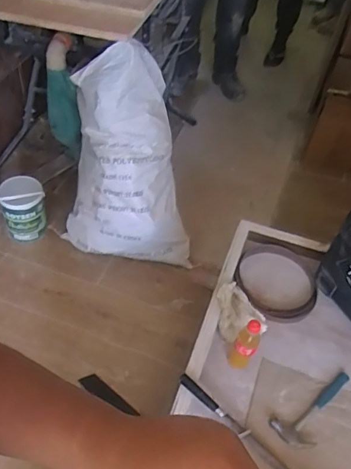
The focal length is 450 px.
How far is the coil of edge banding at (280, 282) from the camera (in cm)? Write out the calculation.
Endpoints: (235, 281), (315, 281)
Real span ≈ 23.1 cm
Span in the image = 315 - 235 = 80 px
Distance = focal length · real span / span in the image = 450 · 23.1 / 80 = 129.9 cm
